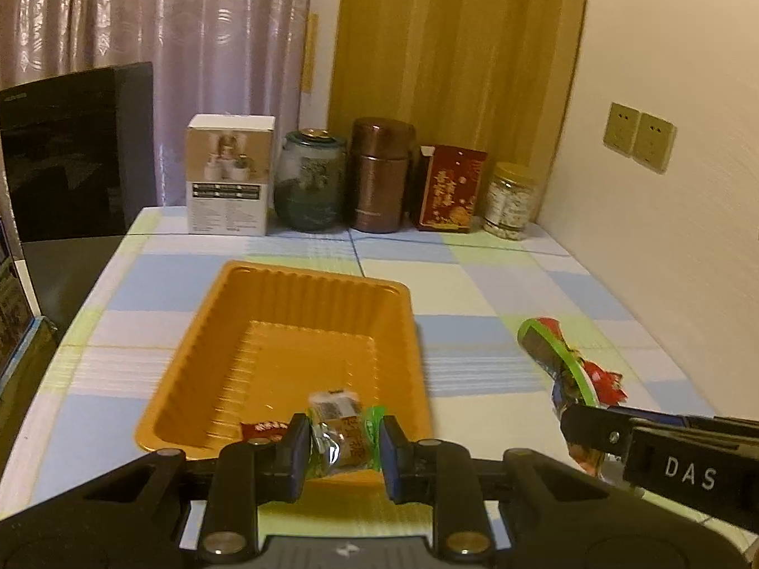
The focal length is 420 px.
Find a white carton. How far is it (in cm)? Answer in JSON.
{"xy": [229, 152], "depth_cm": 57.4}
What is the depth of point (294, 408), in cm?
38.7
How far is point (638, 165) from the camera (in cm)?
55.6
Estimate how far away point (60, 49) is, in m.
1.02
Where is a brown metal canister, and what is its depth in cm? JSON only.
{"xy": [380, 152], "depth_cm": 65.0}
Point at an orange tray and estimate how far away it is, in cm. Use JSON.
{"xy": [272, 335], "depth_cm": 46.9}
